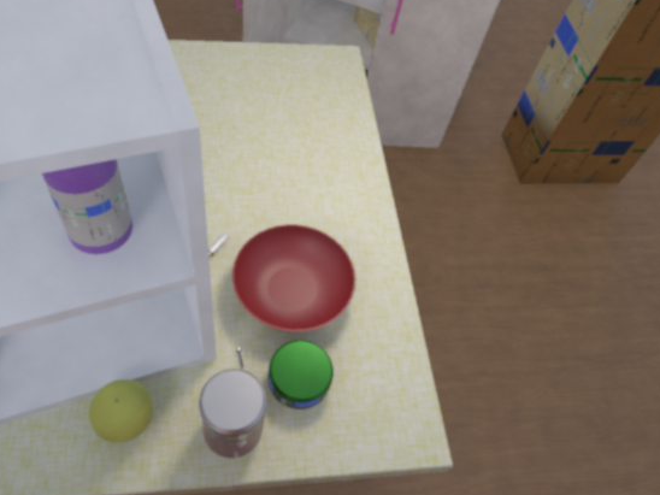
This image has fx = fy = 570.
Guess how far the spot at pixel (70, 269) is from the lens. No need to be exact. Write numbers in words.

Five hundred seventy millimetres.

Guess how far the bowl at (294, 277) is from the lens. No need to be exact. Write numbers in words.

Eight hundred fifty-five millimetres.

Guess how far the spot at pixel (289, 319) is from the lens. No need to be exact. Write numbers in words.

Eight hundred twelve millimetres.

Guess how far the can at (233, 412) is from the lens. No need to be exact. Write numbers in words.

Six hundred twenty-eight millimetres.

